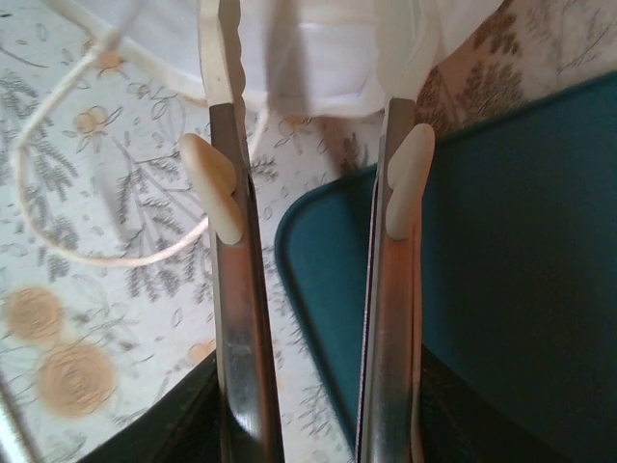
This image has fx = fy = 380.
Which would the camera see as farther away: the point at (578, 288) or the point at (35, 288)? the point at (578, 288)
Assess if the point at (311, 307) is at a larger distance from the camera than the point at (213, 78). Yes or no? yes
What's the distance between the point at (311, 307) and the point at (243, 379)? 141 millimeters
closer to camera: the point at (338, 121) or the point at (243, 379)? the point at (243, 379)
